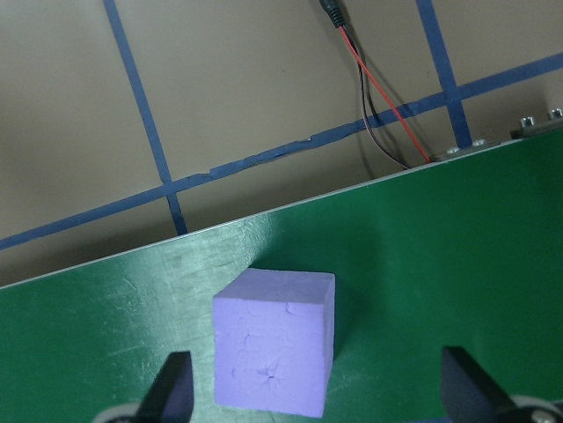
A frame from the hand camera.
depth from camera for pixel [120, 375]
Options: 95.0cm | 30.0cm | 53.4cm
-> 30.0cm
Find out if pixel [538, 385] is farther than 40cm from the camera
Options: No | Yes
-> No
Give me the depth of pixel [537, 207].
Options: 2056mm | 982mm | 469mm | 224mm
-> 224mm
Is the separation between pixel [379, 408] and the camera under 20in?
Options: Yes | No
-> Yes
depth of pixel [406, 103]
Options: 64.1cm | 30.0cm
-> 30.0cm
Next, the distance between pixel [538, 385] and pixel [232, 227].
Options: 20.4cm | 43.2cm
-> 20.4cm
